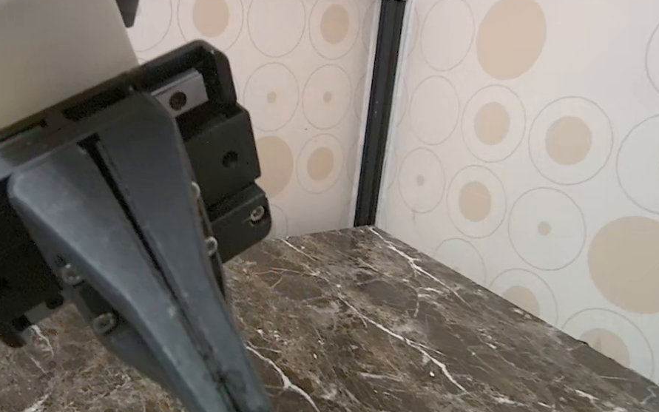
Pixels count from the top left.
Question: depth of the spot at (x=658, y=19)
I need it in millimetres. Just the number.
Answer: 597

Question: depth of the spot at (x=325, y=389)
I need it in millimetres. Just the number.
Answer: 482

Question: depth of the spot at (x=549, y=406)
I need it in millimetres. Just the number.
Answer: 519

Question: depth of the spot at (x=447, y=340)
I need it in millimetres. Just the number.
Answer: 601

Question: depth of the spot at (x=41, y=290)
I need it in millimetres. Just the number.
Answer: 143

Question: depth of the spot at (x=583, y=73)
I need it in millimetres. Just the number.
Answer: 663

